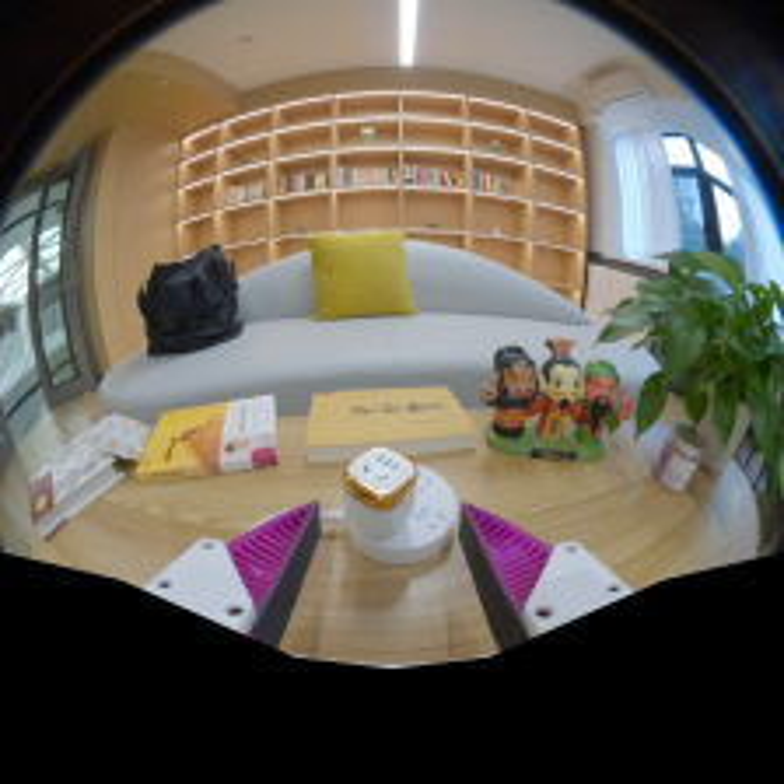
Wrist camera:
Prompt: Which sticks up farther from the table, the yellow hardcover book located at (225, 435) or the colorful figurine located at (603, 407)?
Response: colorful figurine

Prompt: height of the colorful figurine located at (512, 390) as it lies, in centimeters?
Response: 11.4

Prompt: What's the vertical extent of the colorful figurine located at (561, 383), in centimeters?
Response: 12.4

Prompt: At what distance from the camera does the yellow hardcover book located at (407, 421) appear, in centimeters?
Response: 37.8

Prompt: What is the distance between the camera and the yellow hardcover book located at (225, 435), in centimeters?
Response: 35.0

